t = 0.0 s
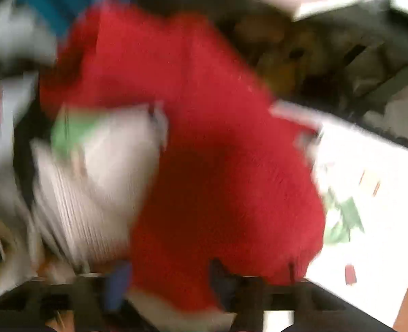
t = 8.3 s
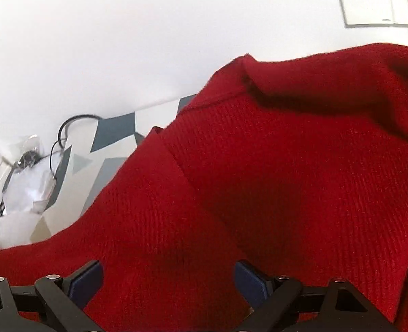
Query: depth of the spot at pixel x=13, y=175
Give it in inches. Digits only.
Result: 22.5
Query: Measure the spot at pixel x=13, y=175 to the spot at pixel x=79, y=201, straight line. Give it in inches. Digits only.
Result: 14.9
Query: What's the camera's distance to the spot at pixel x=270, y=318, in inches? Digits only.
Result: 2.4
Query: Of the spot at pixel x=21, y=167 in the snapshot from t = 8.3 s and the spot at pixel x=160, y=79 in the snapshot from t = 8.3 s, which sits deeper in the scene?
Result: spot at pixel x=21, y=167 in the snapshot from t = 8.3 s
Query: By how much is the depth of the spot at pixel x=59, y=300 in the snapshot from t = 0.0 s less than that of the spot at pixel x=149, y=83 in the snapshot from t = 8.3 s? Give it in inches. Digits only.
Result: 14.4
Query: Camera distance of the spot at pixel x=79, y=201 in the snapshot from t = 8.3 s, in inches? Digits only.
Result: 15.2
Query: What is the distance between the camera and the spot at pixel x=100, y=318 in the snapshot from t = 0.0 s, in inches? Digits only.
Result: 2.2
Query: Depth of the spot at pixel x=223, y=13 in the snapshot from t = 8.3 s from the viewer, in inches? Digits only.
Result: 12.5
